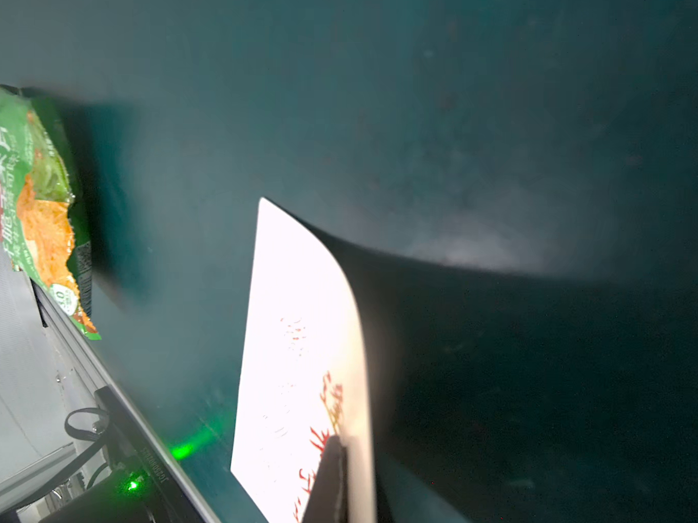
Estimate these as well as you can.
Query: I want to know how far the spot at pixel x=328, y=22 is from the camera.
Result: 7.9 cm
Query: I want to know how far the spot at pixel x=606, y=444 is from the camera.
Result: 6.4 cm
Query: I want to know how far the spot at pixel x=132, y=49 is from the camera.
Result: 13.0 cm
